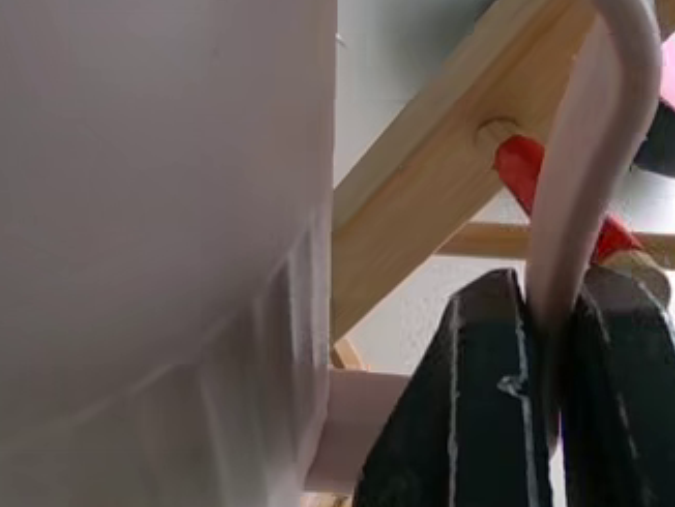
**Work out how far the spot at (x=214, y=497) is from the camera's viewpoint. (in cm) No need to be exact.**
10 centimeters

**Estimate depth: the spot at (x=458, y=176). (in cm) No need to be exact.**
14 centimeters

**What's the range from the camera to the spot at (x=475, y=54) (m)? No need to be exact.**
0.13 meters

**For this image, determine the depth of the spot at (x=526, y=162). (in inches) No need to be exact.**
5 inches

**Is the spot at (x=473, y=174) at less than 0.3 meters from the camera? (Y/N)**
Y

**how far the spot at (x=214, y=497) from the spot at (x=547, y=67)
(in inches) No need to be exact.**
3 inches

